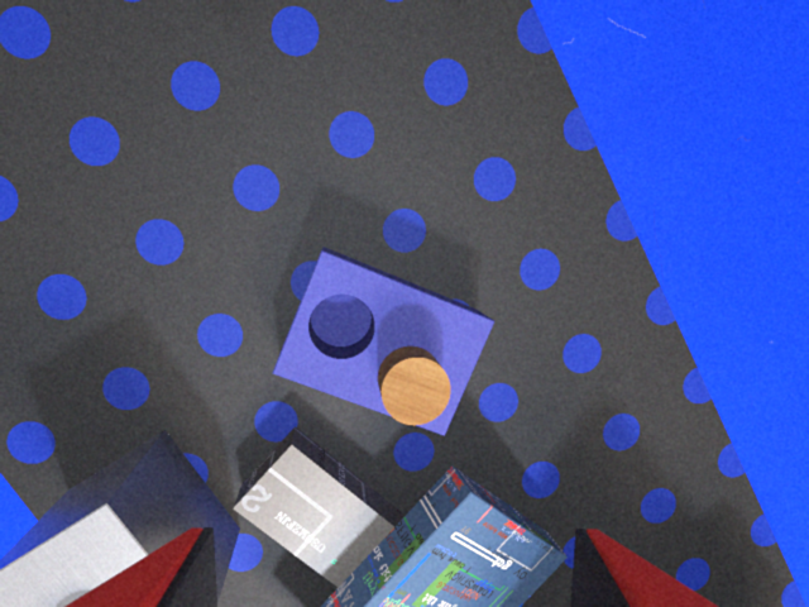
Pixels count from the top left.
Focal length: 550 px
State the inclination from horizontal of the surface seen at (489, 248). 0 deg
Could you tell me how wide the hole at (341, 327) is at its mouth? 2.9 centimeters
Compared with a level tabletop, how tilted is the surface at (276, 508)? 0 deg
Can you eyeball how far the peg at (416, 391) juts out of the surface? 2.1 centimeters
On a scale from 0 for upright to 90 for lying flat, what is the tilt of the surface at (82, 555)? 90 deg
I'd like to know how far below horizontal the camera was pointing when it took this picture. 79 deg
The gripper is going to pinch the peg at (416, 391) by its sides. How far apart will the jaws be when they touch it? 2.9 centimeters
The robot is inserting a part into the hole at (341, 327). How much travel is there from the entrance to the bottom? 2.4 centimeters
